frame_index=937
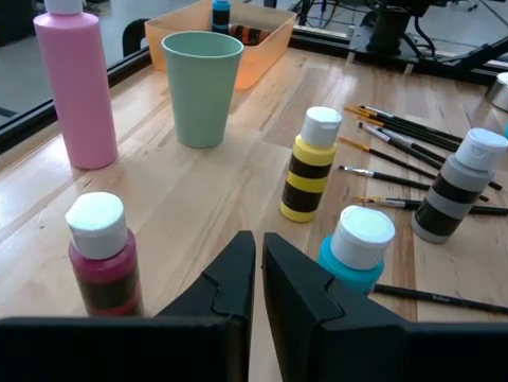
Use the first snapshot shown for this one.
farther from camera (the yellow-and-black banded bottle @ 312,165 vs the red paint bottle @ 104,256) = The yellow-and-black banded bottle.
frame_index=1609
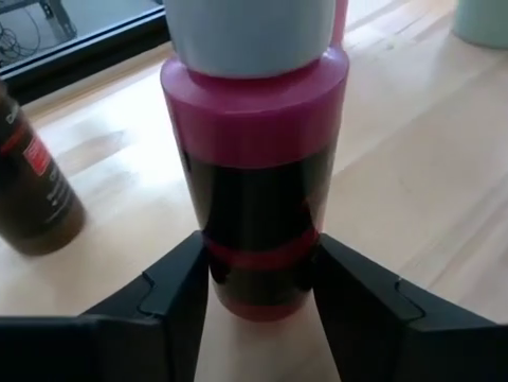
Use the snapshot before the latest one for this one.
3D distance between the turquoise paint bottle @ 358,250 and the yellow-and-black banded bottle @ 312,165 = 4 in.
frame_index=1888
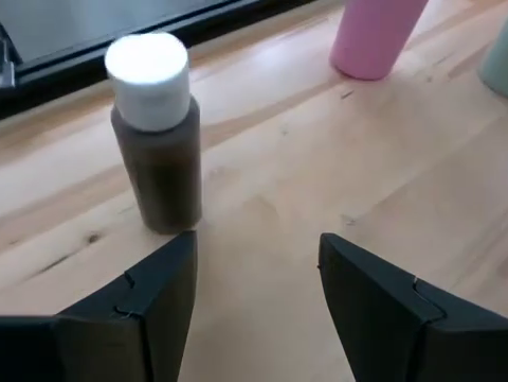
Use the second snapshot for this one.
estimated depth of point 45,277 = 5 in.
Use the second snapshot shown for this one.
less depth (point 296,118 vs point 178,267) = Point 296,118.
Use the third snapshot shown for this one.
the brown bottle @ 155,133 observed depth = 5 in.
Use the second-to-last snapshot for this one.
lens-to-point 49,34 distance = 99 in.
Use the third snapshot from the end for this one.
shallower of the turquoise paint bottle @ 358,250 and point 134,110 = The turquoise paint bottle @ 358,250.
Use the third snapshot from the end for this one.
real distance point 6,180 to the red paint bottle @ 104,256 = 8 in.
